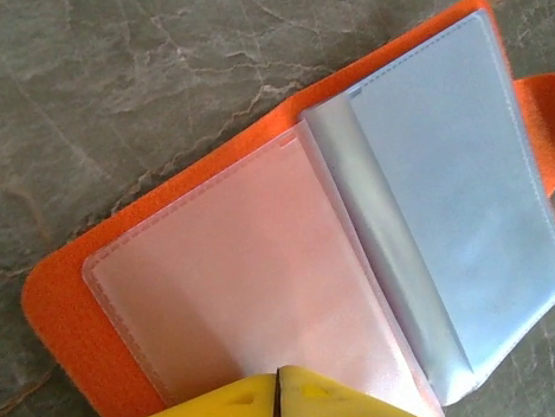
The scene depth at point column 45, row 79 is 8.6 centimeters.
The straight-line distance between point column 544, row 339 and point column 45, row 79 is 20.0 centimeters.
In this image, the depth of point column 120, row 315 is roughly 8.7 centimeters.
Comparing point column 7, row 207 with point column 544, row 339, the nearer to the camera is point column 7, row 207.
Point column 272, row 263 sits 10.3 centimeters from the camera.
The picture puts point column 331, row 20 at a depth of 13.1 centimeters.
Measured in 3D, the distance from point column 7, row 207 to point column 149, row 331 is 3.4 centimeters.
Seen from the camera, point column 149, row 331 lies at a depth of 8.9 centimeters.
